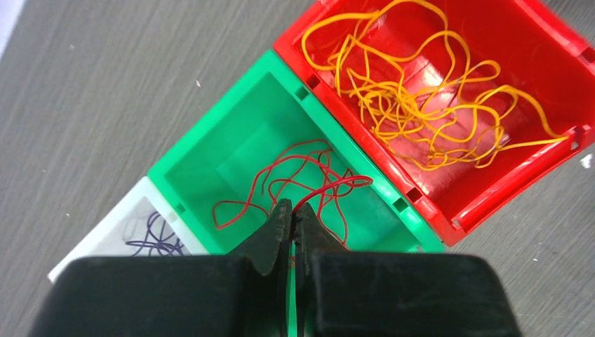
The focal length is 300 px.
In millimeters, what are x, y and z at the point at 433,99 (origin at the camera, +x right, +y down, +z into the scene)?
(106, -55, 234)

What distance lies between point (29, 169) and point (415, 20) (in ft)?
1.342

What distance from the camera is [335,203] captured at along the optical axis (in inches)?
10.22

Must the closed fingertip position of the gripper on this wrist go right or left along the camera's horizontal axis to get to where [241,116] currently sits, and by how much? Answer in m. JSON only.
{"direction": "left", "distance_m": 0.038}

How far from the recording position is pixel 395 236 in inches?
9.31

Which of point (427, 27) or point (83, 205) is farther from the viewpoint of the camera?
point (83, 205)

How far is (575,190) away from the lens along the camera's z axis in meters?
0.227

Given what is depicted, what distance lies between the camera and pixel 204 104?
281 mm

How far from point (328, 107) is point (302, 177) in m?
0.095

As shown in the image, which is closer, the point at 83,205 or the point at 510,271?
the point at 510,271

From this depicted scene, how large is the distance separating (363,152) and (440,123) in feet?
0.301

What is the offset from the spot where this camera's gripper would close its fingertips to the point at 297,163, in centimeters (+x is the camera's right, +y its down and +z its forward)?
(0.3, -2.3, 11.5)

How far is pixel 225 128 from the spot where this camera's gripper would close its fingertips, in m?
0.095

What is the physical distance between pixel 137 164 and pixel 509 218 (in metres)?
0.335

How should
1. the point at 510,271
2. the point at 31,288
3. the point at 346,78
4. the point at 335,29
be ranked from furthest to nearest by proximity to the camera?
the point at 31,288, the point at 510,271, the point at 346,78, the point at 335,29

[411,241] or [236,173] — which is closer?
[411,241]

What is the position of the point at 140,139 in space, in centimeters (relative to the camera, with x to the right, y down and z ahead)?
(-15.4, -3.1, 29.7)

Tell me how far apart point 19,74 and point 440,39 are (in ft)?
1.364

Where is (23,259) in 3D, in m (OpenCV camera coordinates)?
(-0.307, 0.100, 0.336)

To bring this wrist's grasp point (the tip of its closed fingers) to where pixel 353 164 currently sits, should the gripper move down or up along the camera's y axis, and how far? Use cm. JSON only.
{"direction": "up", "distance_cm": 2.1}

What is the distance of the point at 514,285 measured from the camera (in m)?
0.240

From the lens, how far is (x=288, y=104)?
0.260 meters

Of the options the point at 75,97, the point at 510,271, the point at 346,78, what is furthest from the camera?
the point at 75,97

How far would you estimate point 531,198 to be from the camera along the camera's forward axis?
9.19 inches

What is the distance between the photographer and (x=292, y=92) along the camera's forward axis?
0.608 ft

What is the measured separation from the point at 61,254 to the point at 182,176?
21.8 cm

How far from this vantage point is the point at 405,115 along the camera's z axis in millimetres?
225
